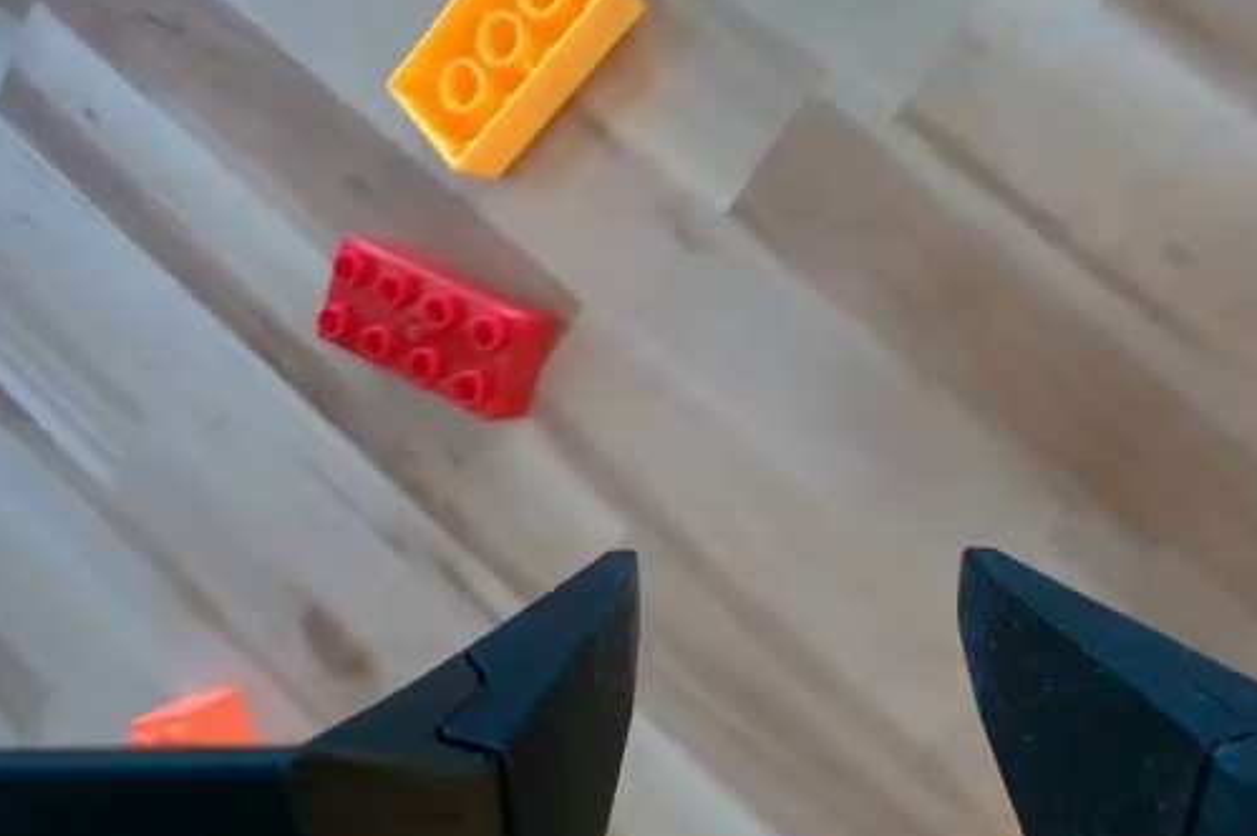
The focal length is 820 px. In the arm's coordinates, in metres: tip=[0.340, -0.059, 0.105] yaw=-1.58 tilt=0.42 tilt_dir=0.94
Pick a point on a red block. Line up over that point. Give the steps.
Red block: at (454, 338)
Going straight down, the gripper lands at: (919, 466)
Gap right in the picture: about -0.124 m
Gap up in the picture: about 0.034 m
Picture right, in the arm's axes = (cos(yaw), sin(yaw)) = (cos(-1.58), sin(-1.58)) = (-0.009, -1.000)
Picture up, in the arm's axes = (-sin(yaw), cos(yaw)) = (1.000, -0.009)
Move = gap right * picture right + gap up * picture up = -0.124 * (-0.009, -1.000) + 0.034 * (1.000, -0.009) = (0.035, 0.124) m
Goal = tip + move = (0.340, -0.059) + (0.035, 0.124) = (0.375, 0.065) m
Length of the move = sqrt(0.035^2 + 0.124^2) = 0.129 m
Lined up before the move (within 0.02 m)? 0.129 >= 0.02, so no
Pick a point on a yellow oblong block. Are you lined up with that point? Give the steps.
Yellow oblong block: at (517, 41)
Going straight down, the gripper lands at: (919, 466)
Gap right in the picture: about -0.099 m
Gap up in the picture: about 0.108 m
Picture right, in the arm's axes = (cos(yaw), sin(yaw)) = (cos(-1.58), sin(-1.58)) = (-0.009, -1.000)
Picture up, in the arm's axes = (-sin(yaw), cos(yaw)) = (1.000, -0.009)
Move = gap right * picture right + gap up * picture up = -0.099 * (-0.009, -1.000) + 0.108 * (1.000, -0.009) = (0.109, 0.098) m
Goal = tip + move = (0.340, -0.059) + (0.109, 0.098) = (0.449, 0.039) m
Length of the move = sqrt(0.109^2 + 0.098^2) = 0.147 m
Lined up (within 0.02 m)? 0.147 >= 0.02, so no
